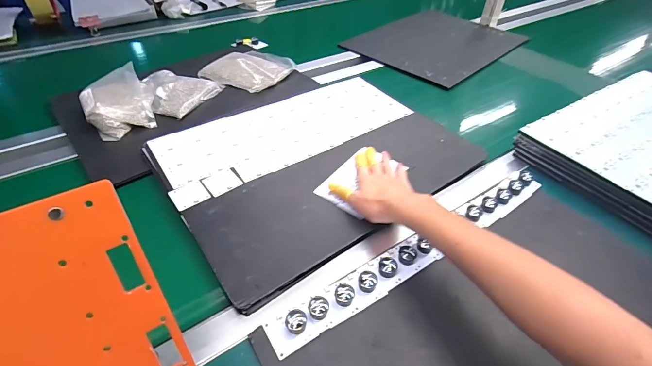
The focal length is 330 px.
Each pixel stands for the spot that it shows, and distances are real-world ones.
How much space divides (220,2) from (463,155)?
1.066 meters

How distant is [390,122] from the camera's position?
0.645m

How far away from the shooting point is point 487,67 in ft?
2.806

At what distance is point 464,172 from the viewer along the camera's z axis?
56.7cm

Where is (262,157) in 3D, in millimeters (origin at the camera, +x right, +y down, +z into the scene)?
(-106, -42, 553)

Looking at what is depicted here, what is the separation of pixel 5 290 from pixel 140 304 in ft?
0.230

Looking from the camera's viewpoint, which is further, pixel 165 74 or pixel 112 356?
pixel 165 74

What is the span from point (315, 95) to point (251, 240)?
1.254 feet

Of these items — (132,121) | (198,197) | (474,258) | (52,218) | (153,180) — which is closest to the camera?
(52,218)

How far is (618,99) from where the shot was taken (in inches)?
25.59

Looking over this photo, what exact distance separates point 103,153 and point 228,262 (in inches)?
13.46

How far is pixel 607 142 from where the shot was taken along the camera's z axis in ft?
1.821

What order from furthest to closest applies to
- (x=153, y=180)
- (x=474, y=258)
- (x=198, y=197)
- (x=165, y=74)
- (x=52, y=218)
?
(x=165, y=74)
(x=153, y=180)
(x=198, y=197)
(x=474, y=258)
(x=52, y=218)

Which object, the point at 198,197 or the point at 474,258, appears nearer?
the point at 474,258

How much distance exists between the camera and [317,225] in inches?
18.43

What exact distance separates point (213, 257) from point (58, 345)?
0.215 m

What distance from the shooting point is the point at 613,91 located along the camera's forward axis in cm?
66.8

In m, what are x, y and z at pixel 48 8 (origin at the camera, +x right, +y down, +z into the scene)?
(-0.814, -0.511, 0.974)

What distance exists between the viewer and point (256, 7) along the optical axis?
1.162 metres

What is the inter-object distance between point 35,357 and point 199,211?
280 mm

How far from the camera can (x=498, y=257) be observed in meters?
0.304

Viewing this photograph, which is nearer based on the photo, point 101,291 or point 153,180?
point 101,291

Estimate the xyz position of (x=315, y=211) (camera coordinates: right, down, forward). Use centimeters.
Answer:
(-1.6, 4.1, 48.4)
